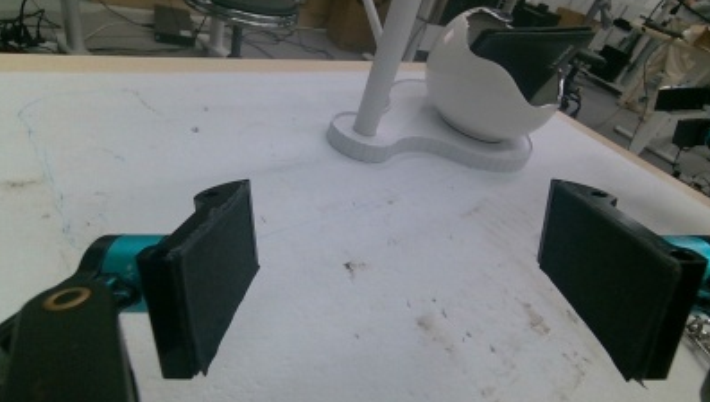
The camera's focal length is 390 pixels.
the point at (409, 375) observed depth: 18.0 cm.
the point at (407, 20) depth: 27.2 cm.
the point at (36, 2) camera range: 167.6 cm.
